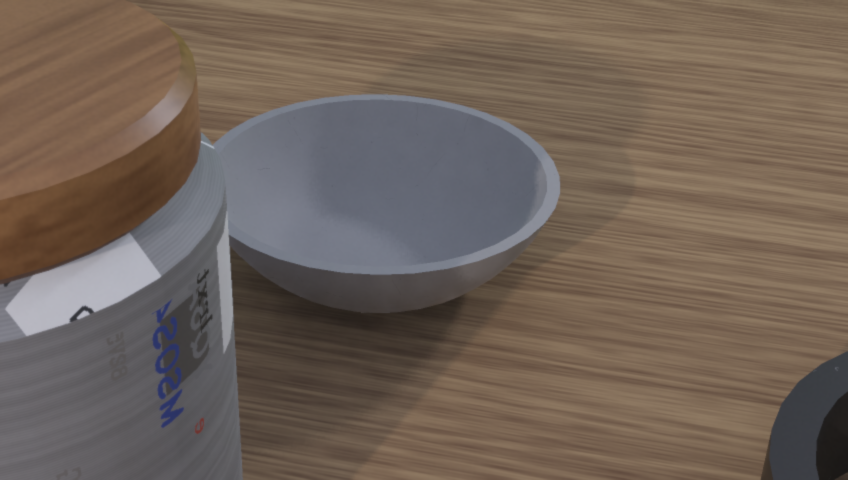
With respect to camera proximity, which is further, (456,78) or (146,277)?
(456,78)

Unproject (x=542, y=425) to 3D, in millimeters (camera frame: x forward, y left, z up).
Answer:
(271, -24, -38)

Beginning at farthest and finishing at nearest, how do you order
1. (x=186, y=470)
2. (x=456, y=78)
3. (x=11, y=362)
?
(x=456, y=78)
(x=186, y=470)
(x=11, y=362)

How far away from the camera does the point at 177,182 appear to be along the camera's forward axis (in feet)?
0.599

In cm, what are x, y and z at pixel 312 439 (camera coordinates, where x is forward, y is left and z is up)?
(26.5, 2.2, -4.0)

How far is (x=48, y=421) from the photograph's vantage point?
0.570 feet

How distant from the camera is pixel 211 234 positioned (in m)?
0.189

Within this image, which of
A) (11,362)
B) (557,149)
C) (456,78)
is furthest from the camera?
(456,78)

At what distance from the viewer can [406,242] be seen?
32.0 centimetres

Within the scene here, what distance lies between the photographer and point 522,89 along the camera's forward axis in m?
0.403

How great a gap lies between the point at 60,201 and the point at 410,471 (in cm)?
11.5

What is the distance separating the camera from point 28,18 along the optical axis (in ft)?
0.654

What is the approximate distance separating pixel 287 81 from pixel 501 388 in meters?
0.157

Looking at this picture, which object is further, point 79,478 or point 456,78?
point 456,78

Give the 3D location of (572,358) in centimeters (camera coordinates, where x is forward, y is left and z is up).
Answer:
(29.0, -3.2, -2.6)

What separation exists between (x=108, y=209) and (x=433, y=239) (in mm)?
158

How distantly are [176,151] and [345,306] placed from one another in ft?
0.366

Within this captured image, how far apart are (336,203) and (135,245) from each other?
158 millimetres

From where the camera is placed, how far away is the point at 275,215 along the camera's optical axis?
1.059 feet

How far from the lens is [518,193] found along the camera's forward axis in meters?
0.318

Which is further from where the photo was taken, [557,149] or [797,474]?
[557,149]

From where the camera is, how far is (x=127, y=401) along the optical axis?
7.13 inches
